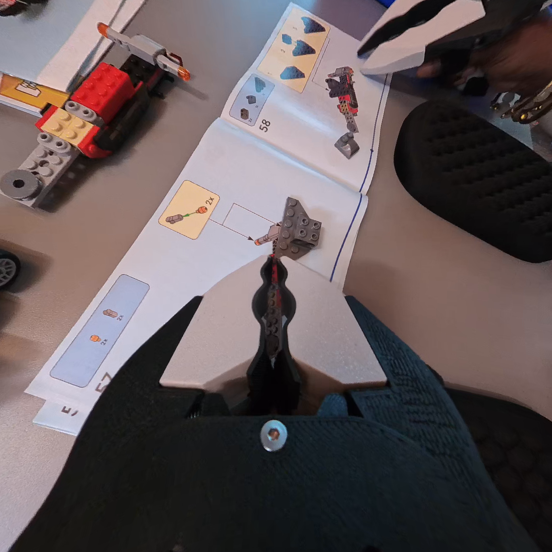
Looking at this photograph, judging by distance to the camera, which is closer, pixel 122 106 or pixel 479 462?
pixel 479 462

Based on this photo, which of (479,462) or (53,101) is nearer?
(479,462)

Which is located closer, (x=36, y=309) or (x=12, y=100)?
(x=36, y=309)

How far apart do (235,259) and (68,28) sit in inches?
7.98

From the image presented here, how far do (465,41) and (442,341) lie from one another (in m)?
0.239

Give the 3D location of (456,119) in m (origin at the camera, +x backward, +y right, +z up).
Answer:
(-0.218, 0.170, 0.148)

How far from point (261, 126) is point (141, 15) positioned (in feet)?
0.432

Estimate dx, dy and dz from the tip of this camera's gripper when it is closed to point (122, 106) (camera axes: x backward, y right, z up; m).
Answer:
(-0.002, -0.096, 0.097)

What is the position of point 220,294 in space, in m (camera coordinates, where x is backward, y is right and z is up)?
(-0.096, -0.023, -0.008)

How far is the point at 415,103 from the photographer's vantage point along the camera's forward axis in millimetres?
241

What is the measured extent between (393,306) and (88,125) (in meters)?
0.220

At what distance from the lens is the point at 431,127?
20.7 centimetres

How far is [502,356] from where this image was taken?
0.176 metres

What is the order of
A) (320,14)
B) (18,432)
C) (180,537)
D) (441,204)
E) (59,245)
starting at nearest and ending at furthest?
(180,537), (18,432), (59,245), (441,204), (320,14)

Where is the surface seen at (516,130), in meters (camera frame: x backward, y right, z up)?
(-0.277, 0.288, 0.174)

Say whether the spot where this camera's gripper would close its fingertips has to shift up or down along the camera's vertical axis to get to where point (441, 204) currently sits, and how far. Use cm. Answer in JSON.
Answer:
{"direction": "up", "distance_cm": 5.1}

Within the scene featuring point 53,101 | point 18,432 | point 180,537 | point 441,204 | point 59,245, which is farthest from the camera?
point 441,204

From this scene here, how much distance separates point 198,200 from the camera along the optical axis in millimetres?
152

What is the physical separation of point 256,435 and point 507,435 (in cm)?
17.5

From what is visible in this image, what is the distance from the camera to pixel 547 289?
21.0 centimetres

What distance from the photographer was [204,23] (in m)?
0.200

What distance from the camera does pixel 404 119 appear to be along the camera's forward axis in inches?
8.82

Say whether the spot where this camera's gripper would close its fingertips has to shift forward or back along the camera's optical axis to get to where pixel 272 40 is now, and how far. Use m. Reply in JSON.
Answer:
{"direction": "forward", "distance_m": 0.071}

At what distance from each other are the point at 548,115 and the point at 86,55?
40.9cm

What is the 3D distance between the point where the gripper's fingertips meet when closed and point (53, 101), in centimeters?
17.2

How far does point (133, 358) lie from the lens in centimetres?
7.1

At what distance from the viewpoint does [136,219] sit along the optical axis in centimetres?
14.0
